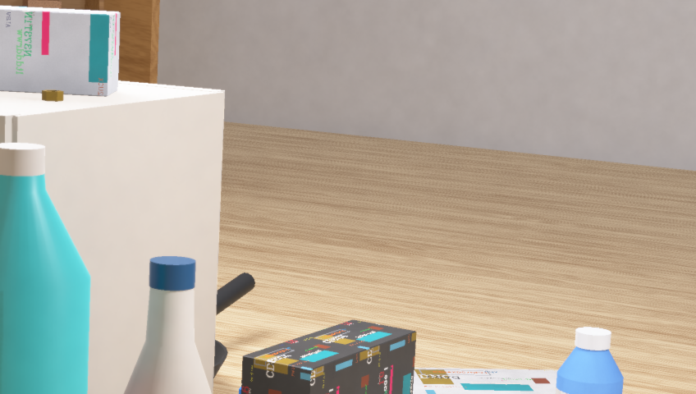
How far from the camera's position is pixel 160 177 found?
3.816 ft

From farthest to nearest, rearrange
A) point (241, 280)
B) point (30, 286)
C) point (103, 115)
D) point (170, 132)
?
point (241, 280) → point (170, 132) → point (103, 115) → point (30, 286)

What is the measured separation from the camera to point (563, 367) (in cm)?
136.9

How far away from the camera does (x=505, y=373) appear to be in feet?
5.615

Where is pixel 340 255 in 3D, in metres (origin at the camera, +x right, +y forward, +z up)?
(-0.011, 2.337, -0.086)

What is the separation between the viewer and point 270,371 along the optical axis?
4.292 feet

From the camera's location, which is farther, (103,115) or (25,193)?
(103,115)

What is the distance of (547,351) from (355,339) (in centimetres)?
47.8

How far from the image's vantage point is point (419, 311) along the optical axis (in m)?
1.992

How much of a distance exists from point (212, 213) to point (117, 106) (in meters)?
0.171

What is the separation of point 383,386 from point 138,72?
1.663 m

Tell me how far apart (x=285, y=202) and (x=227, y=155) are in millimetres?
630

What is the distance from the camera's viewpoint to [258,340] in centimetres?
180.1

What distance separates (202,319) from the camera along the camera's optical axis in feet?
4.089

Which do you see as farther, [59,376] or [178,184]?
[178,184]

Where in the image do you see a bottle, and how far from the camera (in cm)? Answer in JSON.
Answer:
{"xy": [590, 365], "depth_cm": 135.2}

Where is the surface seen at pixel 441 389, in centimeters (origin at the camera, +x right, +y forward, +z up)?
(9.5, 163.2, -19.7)

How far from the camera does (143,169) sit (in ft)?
3.738
